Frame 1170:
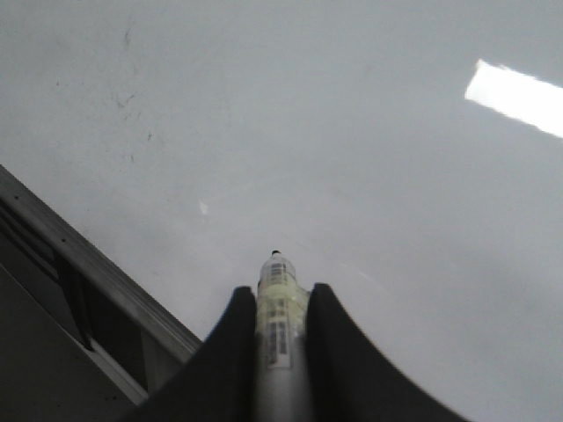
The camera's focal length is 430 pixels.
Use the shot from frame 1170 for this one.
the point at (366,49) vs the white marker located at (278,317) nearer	white marker located at (278,317)
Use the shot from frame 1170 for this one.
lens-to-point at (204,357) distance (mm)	80
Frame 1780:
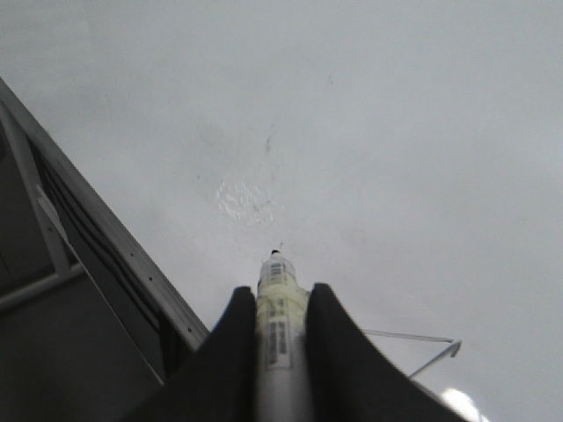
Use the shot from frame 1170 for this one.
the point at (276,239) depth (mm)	276
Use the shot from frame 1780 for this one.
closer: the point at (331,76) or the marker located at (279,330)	marker located at (279,330)
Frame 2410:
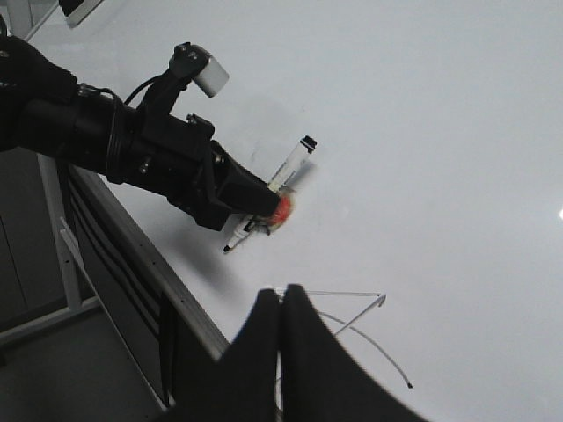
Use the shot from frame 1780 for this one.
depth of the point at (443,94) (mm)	307
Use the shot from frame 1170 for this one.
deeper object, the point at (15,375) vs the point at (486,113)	point at (15,375)
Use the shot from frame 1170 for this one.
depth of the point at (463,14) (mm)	262
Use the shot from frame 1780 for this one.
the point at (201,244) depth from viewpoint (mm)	366
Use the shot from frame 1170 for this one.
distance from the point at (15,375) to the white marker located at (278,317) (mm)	1208
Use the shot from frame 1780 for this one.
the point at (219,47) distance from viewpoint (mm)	413
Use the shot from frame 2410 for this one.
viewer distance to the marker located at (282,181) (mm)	406
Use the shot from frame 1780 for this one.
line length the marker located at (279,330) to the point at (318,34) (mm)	319
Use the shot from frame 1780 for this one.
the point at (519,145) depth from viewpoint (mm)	278
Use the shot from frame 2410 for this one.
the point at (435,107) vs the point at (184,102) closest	point at (435,107)
